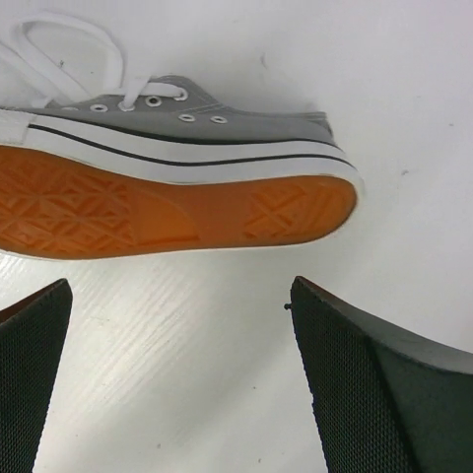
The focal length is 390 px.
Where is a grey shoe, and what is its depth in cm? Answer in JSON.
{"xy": [162, 168], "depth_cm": 18.1}
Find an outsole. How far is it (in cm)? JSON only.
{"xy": [33, 202], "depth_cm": 18.5}
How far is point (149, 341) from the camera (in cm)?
26.9
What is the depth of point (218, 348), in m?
0.279
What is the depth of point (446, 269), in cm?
29.6
